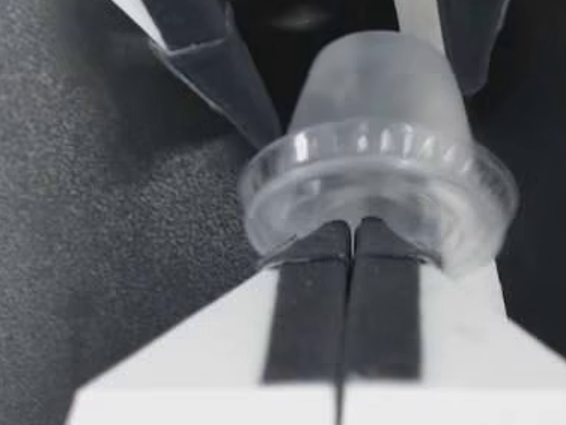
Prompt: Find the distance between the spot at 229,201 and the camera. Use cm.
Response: 20cm.

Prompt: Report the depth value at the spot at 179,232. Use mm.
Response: 198mm.

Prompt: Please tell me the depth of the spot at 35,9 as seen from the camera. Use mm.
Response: 219mm.

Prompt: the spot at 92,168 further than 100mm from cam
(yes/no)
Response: Yes.

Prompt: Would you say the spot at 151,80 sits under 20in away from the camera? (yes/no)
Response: Yes.

